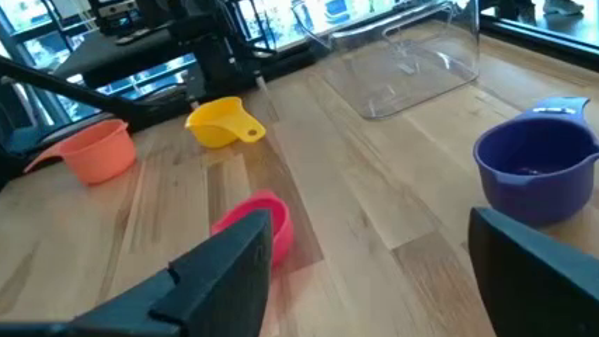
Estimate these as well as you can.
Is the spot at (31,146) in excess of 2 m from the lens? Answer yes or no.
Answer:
no
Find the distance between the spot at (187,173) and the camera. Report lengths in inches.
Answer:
21.4 in
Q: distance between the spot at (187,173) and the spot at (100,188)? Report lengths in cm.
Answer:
13.0 cm
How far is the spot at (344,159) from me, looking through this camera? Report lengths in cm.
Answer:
45.1 cm
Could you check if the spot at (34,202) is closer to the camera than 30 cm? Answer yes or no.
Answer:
no
